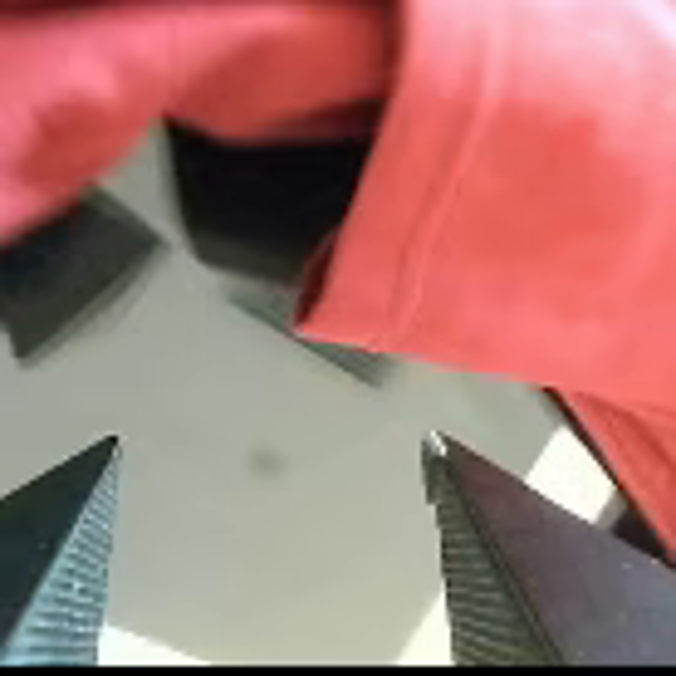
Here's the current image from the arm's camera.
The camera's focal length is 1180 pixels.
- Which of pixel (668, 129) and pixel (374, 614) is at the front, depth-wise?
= pixel (668, 129)
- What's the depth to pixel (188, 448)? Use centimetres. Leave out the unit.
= 22
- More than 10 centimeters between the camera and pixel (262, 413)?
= Yes
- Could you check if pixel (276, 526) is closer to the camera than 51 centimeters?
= Yes
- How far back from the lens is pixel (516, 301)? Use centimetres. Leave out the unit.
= 19
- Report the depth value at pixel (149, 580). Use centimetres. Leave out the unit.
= 23
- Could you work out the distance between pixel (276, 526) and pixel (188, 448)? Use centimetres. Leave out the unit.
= 3
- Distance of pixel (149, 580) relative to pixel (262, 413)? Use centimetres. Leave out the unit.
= 4
